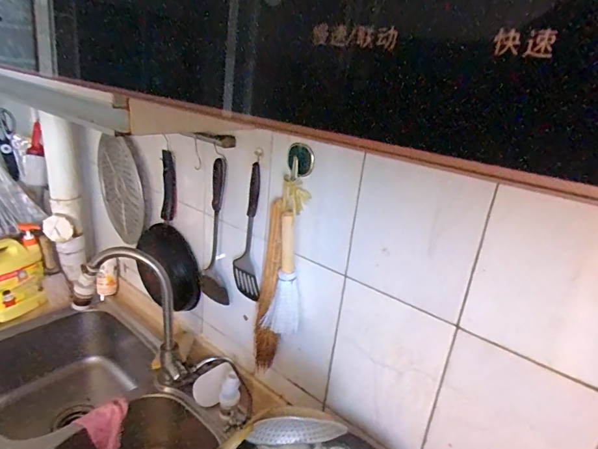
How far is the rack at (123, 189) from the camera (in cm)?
107.9
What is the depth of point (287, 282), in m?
0.725
